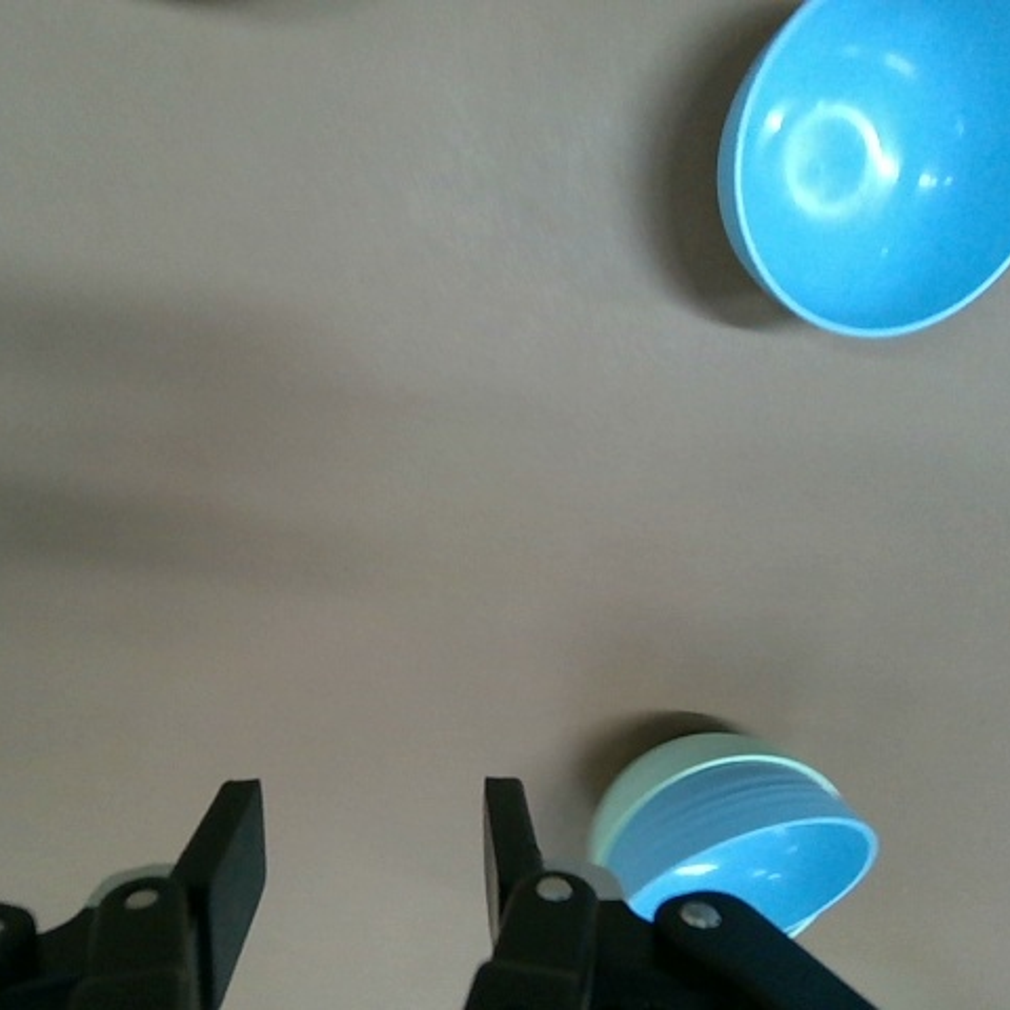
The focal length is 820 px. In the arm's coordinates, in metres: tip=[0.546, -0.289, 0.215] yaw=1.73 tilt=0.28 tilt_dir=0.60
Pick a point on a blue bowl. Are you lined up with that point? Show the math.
Blue bowl: pixel (897, 127)
Spot straight below the gripper: (341, 485)
Gap right in the image ~ 0.243 m
Gap up in the image ~ 0.149 m
Image right, in the arm's axes = (cos(yaw), sin(yaw)) = (cos(1.73), sin(1.73)) = (-0.159, 0.987)
Image up, in the arm's axes = (-sin(yaw), cos(yaw)) = (-0.987, -0.159)
Move = gap right * image right + gap up * image up = 0.243 * (-0.159, 0.987) + 0.149 * (-0.987, -0.159) = (-0.186, 0.216) m
Target = tip + move = (0.546, -0.289) + (-0.186, 0.216) = (0.360, -0.073) m
Length of the move = sqrt((-0.186)**2 + 0.216**2) = 0.285 m
Lined up (within 0.02 m)? 0.285 >= 0.02, so no
